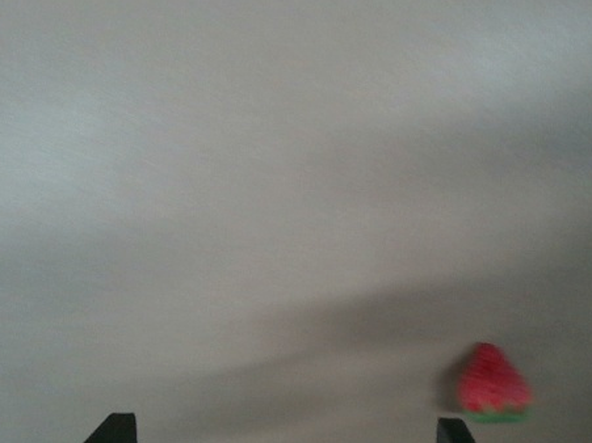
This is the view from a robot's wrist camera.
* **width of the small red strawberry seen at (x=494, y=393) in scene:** 3.3 cm
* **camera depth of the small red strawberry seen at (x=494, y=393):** 23.3 cm
